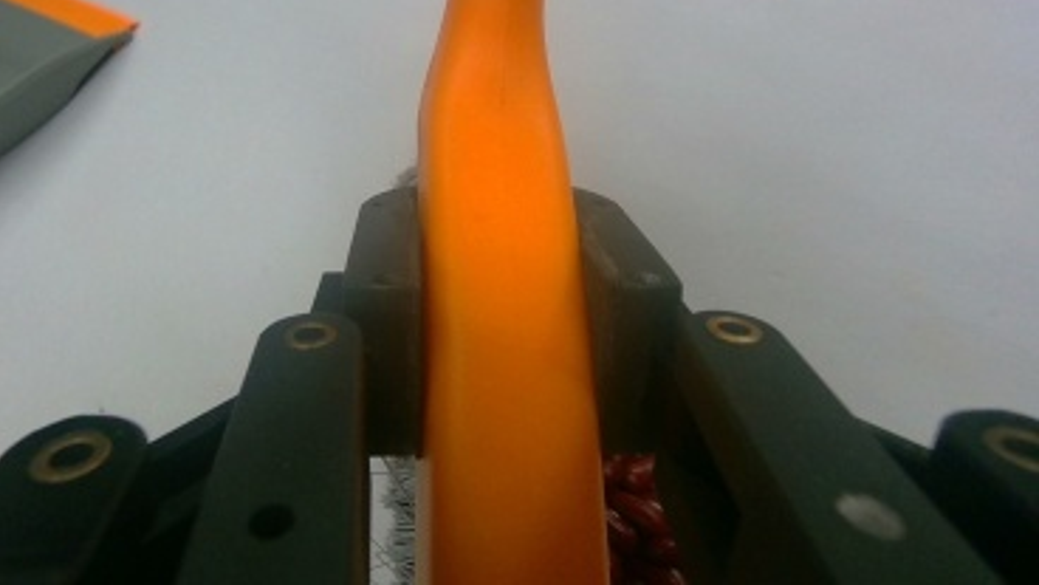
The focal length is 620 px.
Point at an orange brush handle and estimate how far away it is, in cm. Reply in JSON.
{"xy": [512, 529], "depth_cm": 7.3}
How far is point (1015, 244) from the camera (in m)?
0.164
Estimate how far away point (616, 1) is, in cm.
21.8
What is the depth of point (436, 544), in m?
0.074
